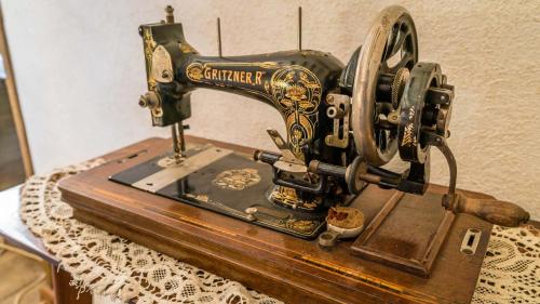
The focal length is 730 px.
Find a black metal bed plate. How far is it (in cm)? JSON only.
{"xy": [221, 188], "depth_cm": 83.7}
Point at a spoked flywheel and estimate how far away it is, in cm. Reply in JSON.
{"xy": [382, 83], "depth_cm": 68.4}
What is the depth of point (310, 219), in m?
0.764
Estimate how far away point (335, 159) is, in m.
0.757
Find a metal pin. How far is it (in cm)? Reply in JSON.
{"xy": [300, 28], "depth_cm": 78.1}
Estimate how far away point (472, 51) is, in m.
0.849
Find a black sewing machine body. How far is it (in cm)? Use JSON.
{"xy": [312, 120], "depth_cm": 74.2}
